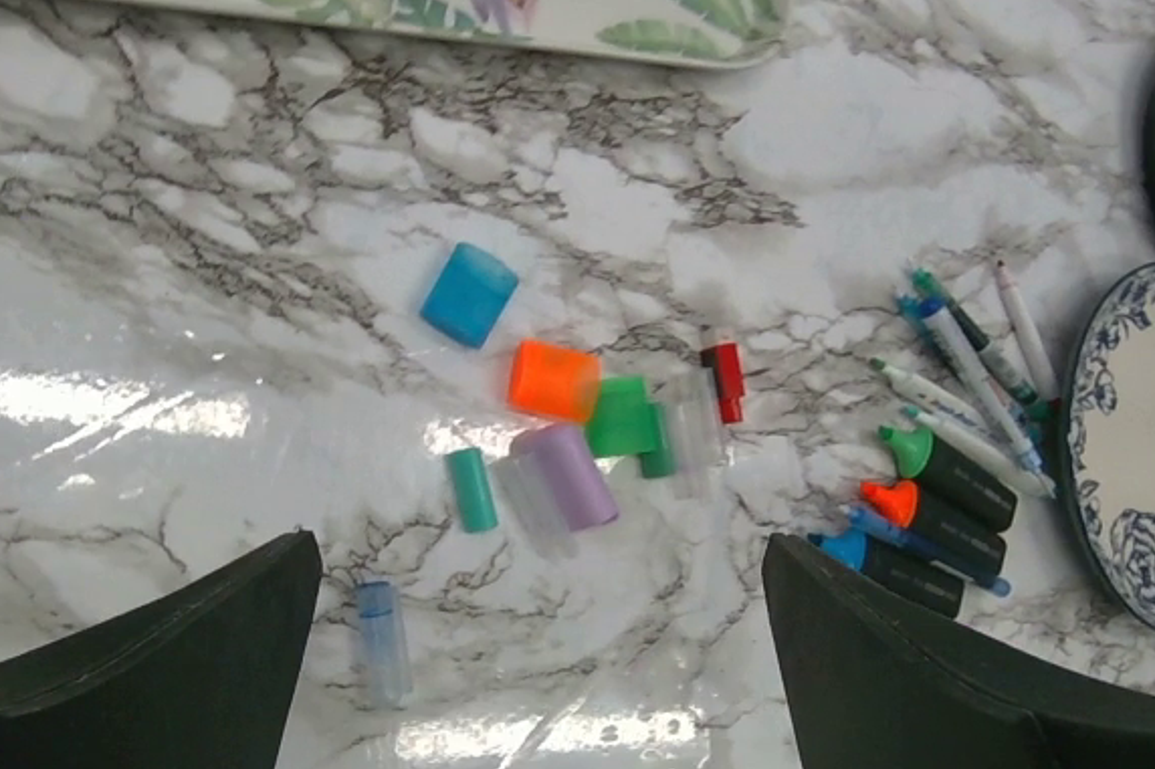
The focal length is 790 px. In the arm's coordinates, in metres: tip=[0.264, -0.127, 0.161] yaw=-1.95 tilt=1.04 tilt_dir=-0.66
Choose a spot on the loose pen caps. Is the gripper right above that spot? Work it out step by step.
Loose pen caps: pixel (554, 378)
Where the gripper would land: (386, 548)
Error right in the image: about 0.058 m
Error up in the image: about 0.063 m
Image right, in the arm's axes = (cos(yaw), sin(yaw)) = (cos(-1.95), sin(-1.95)) = (-0.370, -0.929)
Image up, in the arm's axes = (-sin(yaw), cos(yaw)) = (0.929, -0.370)
Move = error right * image right + error up * image up = 0.058 * (-0.370, -0.929) + 0.063 * (0.929, -0.370) = (0.037, -0.077) m
Target = tip + move = (0.264, -0.127) + (0.037, -0.077) = (0.301, -0.204) m
Distance to move = sqrt(0.037^2 + (-0.077)^2) = 0.085 m
Lined up (within 0.02 m)? 0.085 >= 0.02, so no
